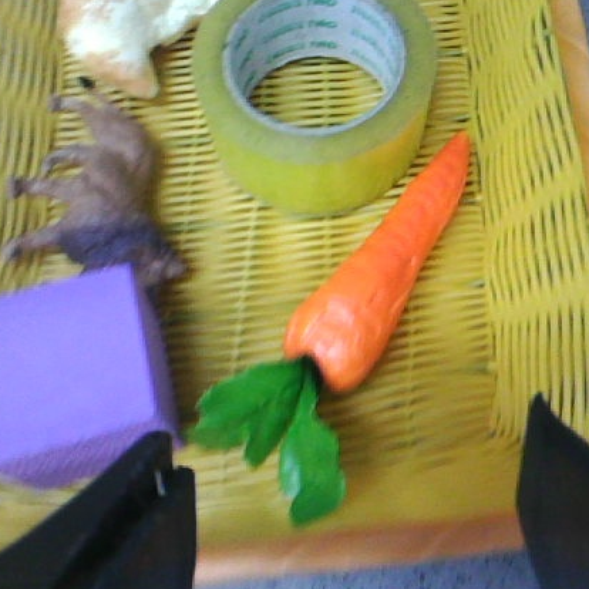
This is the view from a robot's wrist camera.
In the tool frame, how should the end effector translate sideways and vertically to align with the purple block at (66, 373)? left: 9.9 centimeters, then down: 4.5 centimeters
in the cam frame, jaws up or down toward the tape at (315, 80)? up
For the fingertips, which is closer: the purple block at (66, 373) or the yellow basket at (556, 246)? the purple block
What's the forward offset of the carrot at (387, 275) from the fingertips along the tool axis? around 17.7 centimeters
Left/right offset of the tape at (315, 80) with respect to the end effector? left: 1.8 centimeters
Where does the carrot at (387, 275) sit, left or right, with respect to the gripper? right
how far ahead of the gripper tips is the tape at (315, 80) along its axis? around 29.5 centimeters
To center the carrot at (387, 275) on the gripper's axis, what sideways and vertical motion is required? right: 1.6 centimeters, then down: 2.8 centimeters
